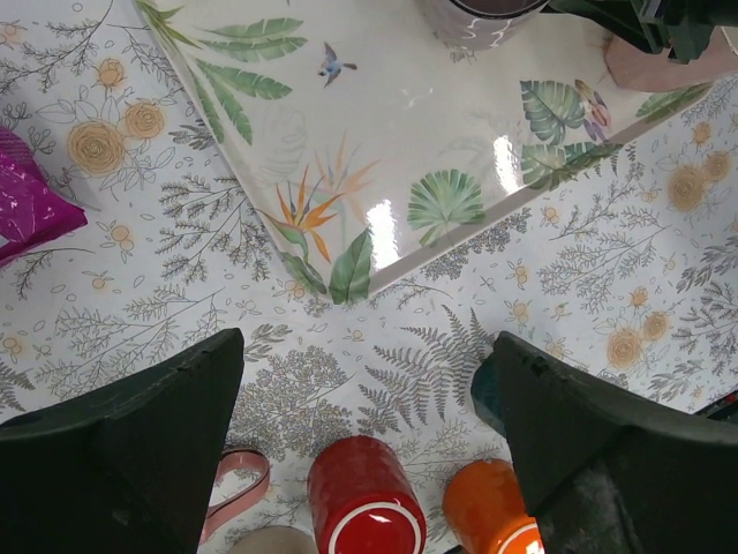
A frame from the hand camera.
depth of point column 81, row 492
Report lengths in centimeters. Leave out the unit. 6.6
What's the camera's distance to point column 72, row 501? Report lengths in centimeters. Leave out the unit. 6.5
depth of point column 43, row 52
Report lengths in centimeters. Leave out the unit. 32.1
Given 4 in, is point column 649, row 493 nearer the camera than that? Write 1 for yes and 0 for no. 1
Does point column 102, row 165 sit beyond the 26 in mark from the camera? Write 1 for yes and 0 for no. 0
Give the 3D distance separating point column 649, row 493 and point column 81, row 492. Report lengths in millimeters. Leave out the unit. 84
